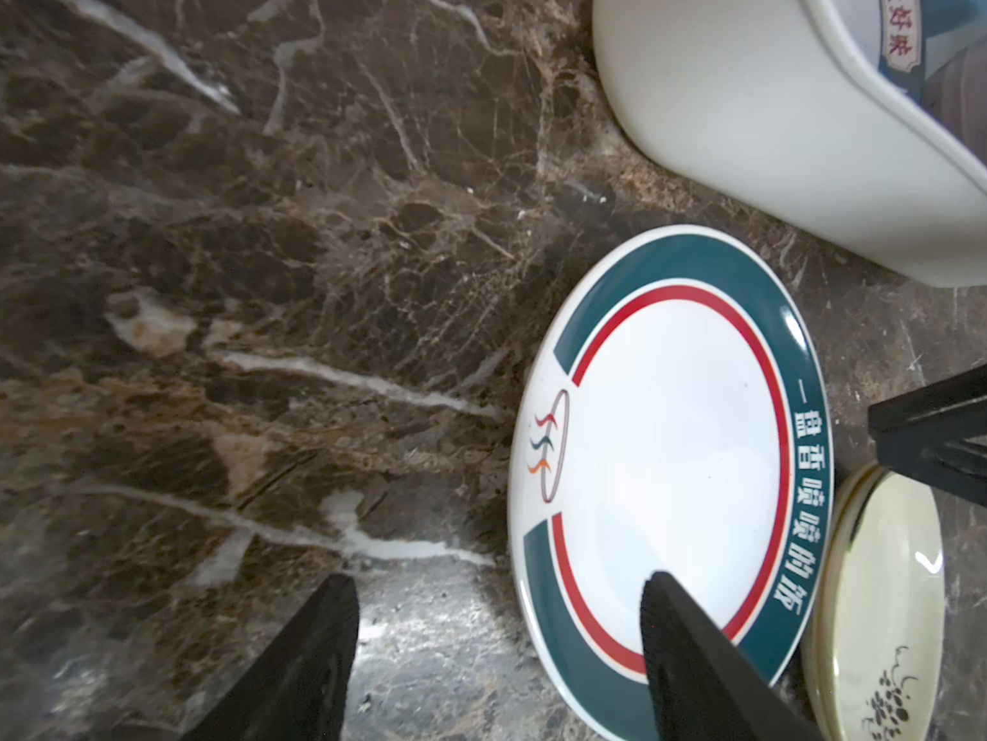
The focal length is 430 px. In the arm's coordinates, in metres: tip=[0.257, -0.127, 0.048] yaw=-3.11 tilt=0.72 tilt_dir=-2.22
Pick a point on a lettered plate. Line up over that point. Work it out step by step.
Lettered plate: pixel (671, 455)
Spot straight below the gripper: (423, 544)
Gap right in the picture: about 0.106 m
Gap up in the picture: about 0.018 m
Picture right, in the arm's axes = (cos(yaw), sin(yaw)) = (cos(-3.11), sin(-3.11)) = (-1.000, -0.032)
Picture up, in the arm's axes = (-sin(yaw), cos(yaw)) = (0.032, -1.000)
Move = gap right * picture right + gap up * picture up = 0.106 * (-1.000, -0.032) + 0.018 * (0.032, -1.000) = (-0.105, -0.021) m
Target = tip + move = (0.257, -0.127) + (-0.105, -0.021) = (0.152, -0.148) m
Distance to move = sqrt((-0.105)^2 + (-0.021)^2) = 0.107 m
Lined up to begin with (within 0.02 m)? 0.107 >= 0.02, so no
